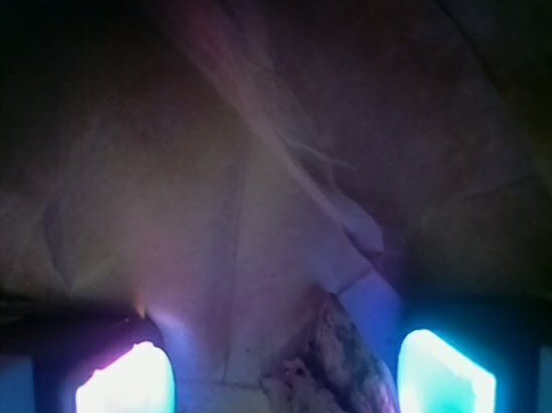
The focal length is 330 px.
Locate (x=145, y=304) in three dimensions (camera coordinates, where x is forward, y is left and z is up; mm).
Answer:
(73, 29, -22)

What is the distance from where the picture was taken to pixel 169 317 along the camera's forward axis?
0.241ft

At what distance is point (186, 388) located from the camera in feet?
0.247

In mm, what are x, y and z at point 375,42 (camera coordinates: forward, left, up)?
(71, -22, 35)

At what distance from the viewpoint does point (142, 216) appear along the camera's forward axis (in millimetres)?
72

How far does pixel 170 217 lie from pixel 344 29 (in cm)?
5.5

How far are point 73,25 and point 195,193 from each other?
0.150 feet

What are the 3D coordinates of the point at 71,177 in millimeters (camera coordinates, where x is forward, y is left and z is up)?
(72, 45, 6)

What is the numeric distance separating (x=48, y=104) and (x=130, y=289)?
45 millimetres

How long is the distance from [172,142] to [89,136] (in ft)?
0.060

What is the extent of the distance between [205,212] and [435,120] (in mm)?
55

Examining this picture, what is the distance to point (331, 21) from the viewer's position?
71mm

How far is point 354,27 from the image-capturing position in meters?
0.071

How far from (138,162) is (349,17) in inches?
2.17

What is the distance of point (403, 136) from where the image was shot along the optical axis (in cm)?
7.3

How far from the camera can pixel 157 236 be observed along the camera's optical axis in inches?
2.85

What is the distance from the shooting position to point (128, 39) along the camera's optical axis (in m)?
0.070

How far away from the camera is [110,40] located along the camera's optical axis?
0.230 ft
